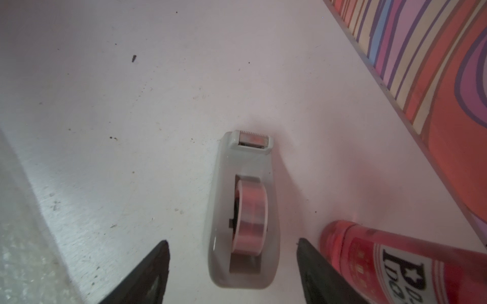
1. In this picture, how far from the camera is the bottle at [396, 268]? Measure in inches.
4.3 inches
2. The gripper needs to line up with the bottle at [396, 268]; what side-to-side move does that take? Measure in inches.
Right by 4.0 inches
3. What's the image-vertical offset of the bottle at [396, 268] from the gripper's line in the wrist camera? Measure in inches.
Down by 0.9 inches
